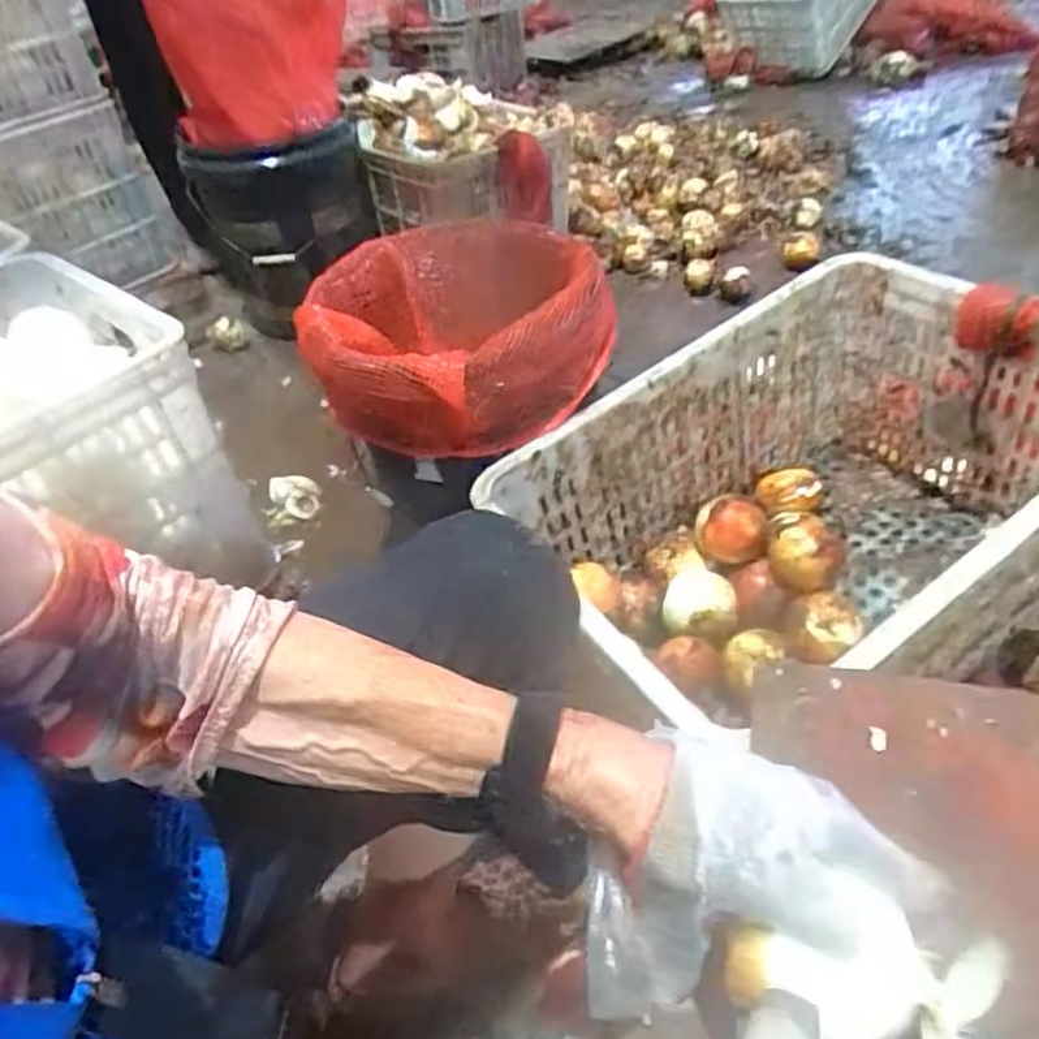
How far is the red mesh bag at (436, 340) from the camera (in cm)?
79.2
